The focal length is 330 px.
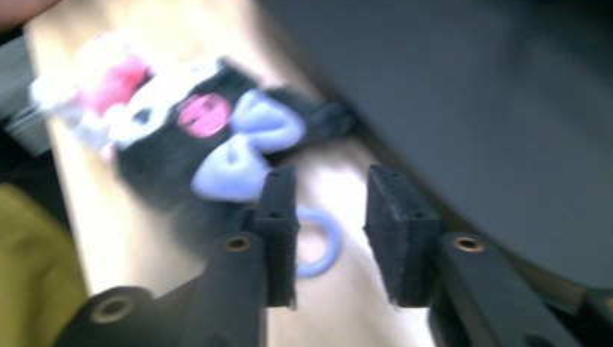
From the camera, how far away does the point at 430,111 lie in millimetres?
164

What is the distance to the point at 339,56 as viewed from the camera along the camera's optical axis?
0.189 meters

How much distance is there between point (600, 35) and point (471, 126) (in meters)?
0.091

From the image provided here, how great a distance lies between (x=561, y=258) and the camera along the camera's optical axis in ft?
0.415

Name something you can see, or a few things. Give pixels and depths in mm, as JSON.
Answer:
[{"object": "toy", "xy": [182, 135], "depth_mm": 127}]

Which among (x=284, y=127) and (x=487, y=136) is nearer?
(x=284, y=127)

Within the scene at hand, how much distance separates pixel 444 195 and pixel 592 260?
0.057m

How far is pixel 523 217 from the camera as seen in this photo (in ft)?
0.443

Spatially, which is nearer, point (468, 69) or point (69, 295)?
point (468, 69)

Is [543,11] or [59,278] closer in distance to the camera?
[543,11]

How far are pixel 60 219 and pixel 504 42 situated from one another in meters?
0.324

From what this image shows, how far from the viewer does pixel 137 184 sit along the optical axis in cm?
12.5

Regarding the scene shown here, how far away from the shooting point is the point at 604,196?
134mm

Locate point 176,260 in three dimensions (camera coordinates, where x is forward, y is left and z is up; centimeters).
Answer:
(14.6, 5.9, -4.0)

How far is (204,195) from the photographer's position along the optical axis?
0.123 metres

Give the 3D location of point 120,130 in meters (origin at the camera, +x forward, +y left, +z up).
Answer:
(0.127, 0.074, 0.017)

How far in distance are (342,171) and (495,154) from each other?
2.76 inches

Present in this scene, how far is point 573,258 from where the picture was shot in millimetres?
126
